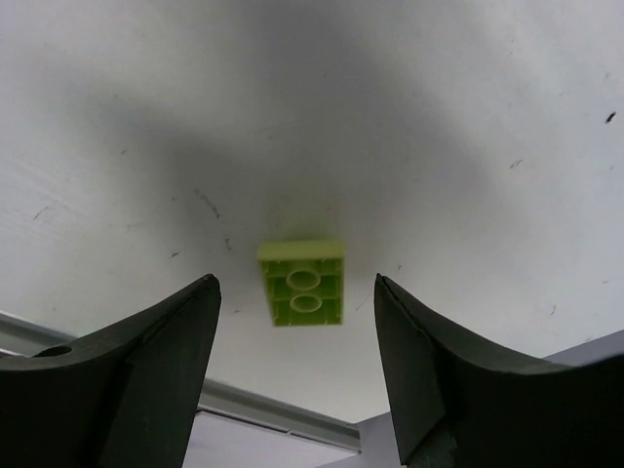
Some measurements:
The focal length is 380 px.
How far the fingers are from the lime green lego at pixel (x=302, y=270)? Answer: 0.7 cm.
